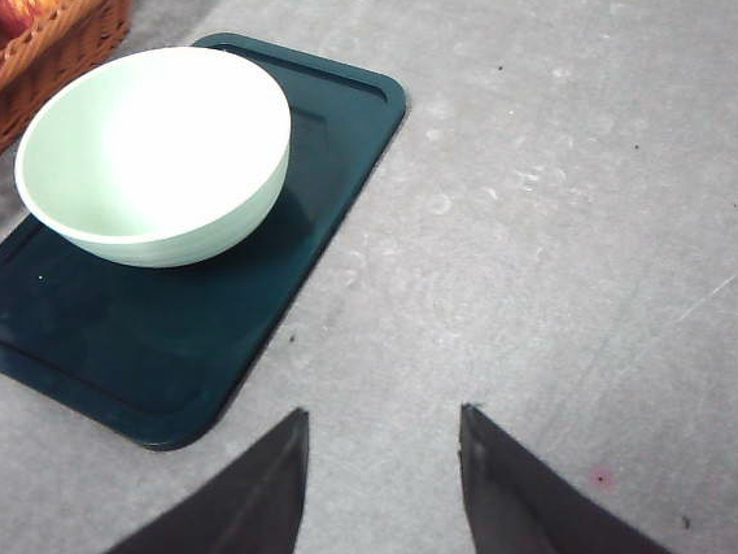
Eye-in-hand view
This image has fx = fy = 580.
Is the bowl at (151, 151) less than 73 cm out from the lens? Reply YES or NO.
YES

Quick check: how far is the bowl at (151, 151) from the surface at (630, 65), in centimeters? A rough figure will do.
32

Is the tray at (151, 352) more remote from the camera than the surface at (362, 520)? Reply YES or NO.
YES

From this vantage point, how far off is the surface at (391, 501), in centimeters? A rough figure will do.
25

